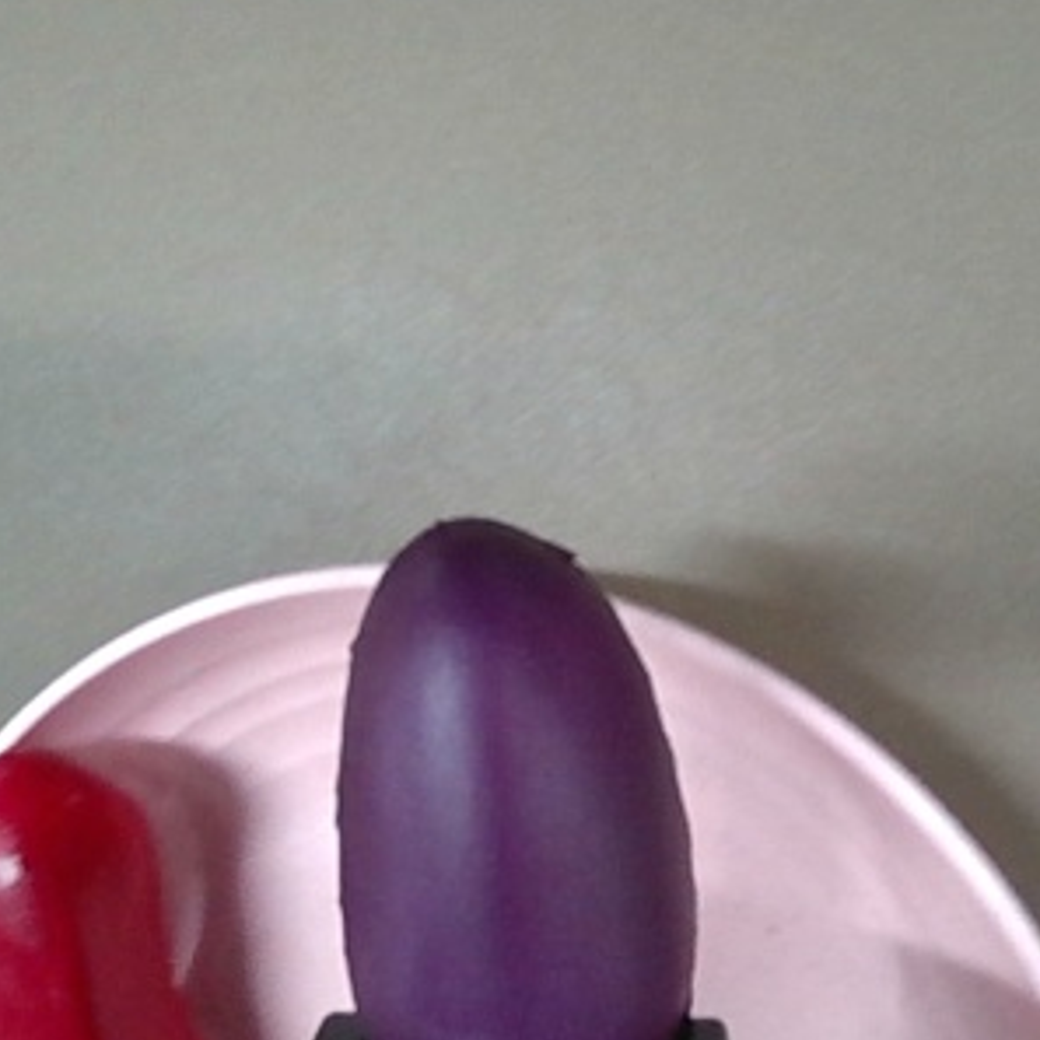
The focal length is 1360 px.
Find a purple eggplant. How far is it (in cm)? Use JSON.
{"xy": [512, 828], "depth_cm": 12.5}
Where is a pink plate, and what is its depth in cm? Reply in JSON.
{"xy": [887, 989], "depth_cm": 19.4}
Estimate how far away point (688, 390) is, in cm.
20.1
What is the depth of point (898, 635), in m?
0.197
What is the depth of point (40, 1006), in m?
0.191
